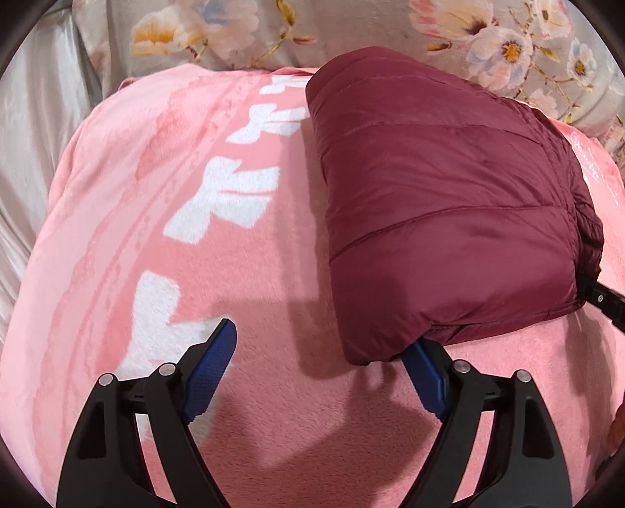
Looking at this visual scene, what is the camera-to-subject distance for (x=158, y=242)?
0.171 m

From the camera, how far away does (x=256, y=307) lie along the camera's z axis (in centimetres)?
13.7

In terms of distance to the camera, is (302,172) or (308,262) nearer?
(308,262)

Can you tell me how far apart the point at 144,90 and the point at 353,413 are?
0.518 m

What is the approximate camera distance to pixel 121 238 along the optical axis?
18.0 centimetres

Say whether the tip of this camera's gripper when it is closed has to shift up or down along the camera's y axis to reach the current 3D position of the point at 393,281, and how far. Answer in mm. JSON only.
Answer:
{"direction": "up", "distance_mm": 25}

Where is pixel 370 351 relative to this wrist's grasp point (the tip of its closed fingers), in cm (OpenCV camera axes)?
(2.4, 0.5, -4.0)

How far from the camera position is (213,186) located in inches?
8.18

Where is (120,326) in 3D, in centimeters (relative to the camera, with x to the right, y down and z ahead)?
(-13.8, 5.2, 12.5)

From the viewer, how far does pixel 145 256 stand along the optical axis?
0.536ft

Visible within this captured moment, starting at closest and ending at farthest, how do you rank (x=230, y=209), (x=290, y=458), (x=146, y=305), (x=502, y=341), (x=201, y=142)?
(x=290, y=458)
(x=502, y=341)
(x=146, y=305)
(x=230, y=209)
(x=201, y=142)

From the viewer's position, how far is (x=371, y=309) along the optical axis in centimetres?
8.5

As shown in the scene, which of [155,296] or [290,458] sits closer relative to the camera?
[290,458]

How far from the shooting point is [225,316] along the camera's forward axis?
0.134 m

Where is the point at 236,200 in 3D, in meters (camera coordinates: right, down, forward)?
(-0.065, -0.045, 0.195)

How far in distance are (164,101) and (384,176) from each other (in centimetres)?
35.9

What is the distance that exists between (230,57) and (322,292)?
51.7 cm

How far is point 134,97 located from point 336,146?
0.407 meters

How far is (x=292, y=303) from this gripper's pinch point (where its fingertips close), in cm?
1.4

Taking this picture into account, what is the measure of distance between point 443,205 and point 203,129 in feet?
1.044

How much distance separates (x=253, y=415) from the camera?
99mm

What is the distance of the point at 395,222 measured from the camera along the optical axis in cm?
9.1

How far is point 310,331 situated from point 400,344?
0.056 meters

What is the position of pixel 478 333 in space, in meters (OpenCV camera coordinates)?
(0.087, 0.042, 0.099)

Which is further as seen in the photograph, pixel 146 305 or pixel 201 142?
pixel 201 142

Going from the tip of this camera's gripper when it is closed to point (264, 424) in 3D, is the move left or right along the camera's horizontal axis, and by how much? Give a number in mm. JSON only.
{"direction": "left", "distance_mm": 24}

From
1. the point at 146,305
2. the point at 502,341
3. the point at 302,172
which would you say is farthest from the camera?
the point at 302,172
